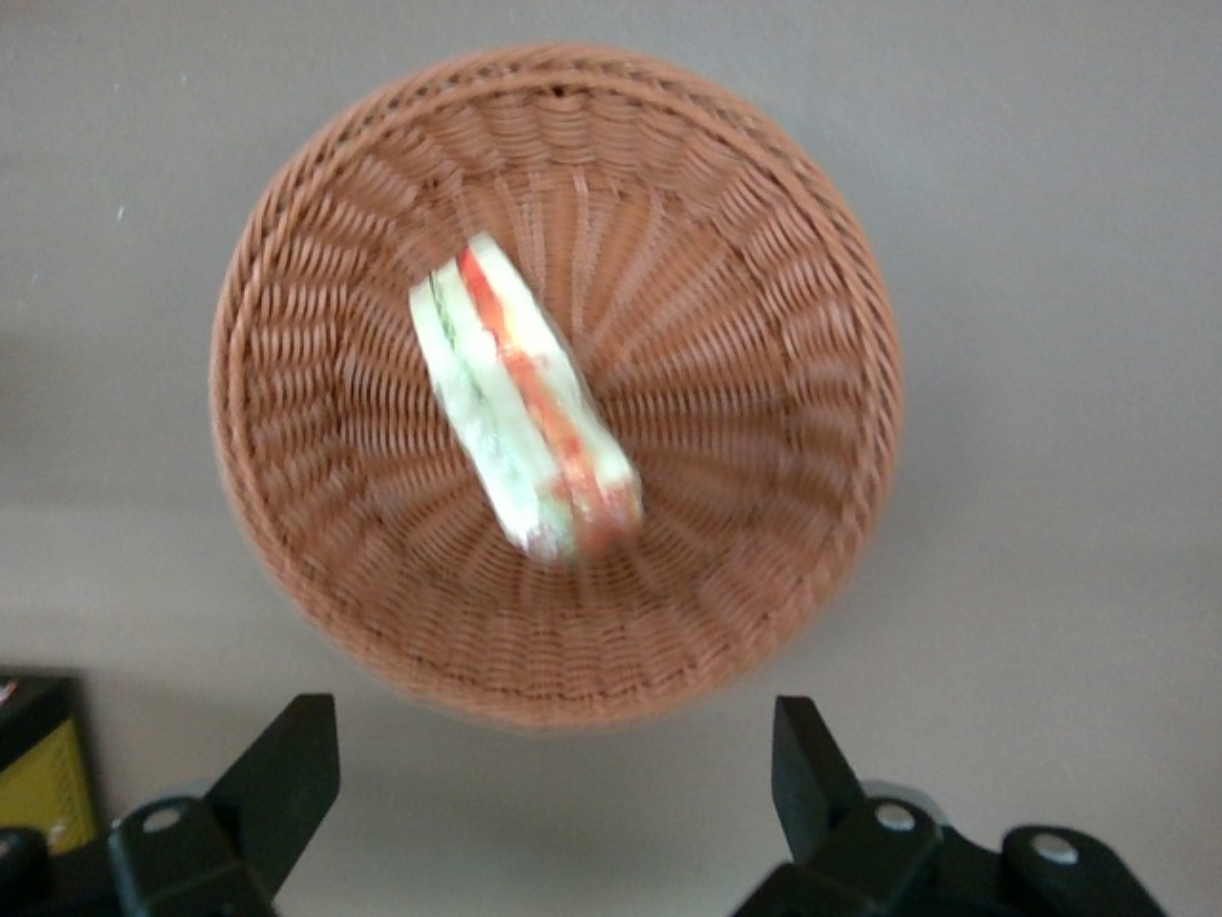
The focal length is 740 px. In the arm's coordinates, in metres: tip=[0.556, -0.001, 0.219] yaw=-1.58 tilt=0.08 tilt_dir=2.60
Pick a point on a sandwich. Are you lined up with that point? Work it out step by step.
Sandwich: pixel (520, 426)
Where the gripper would land: (590, 555)
Gap right in the image ≈ -0.024 m
Gap up in the image ≈ 0.043 m
Image right, in the arm's axes = (cos(yaw), sin(yaw)) = (cos(-1.58), sin(-1.58)) = (-0.009, -1.000)
Image up, in the arm's axes = (-sin(yaw), cos(yaw)) = (1.000, -0.009)
Move = gap right × image right + gap up × image up = -0.024 × (-0.009, -1.000) + 0.043 × (1.000, -0.009) = (0.043, 0.024) m
Target = tip + move = (0.556, -0.001) + (0.043, 0.024) = (0.599, 0.023) m
Length of the move = √(0.043² + 0.024²) = 0.049 m
Lined up (within 0.02 m)? 0.049 ≥ 0.02, so no
